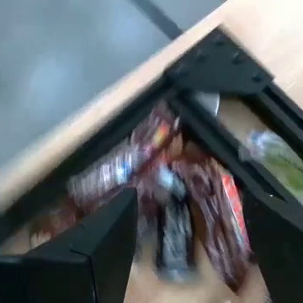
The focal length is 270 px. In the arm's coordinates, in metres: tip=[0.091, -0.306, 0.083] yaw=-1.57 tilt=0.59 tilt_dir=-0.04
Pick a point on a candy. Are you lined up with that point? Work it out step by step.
Candy: at (176, 190)
Going straight down, the gripper lands at: (180, 205)
Offset right in the image ≈ -0.003 m
Offset up in the image ≈ 0.010 m
Image right, in the arm's axes = (cos(yaw), sin(yaw)) = (cos(-1.57), sin(-1.57)) = (0.001, -1.000)
Image up, in the arm's axes = (-sin(yaw), cos(yaw)) = (1.000, 0.001)
Move = offset right * image right + offset up * image up = -0.003 * (0.001, -1.000) + 0.010 * (1.000, 0.001) = (0.010, 0.003) m
Target = tip + move = (0.091, -0.306) + (0.010, 0.003) = (0.101, -0.303) m
Distance to move = sqrt(0.010^2 + 0.003^2) = 0.010 m
Lined up (within 0.02 m)? 0.010 < 0.02, so yes
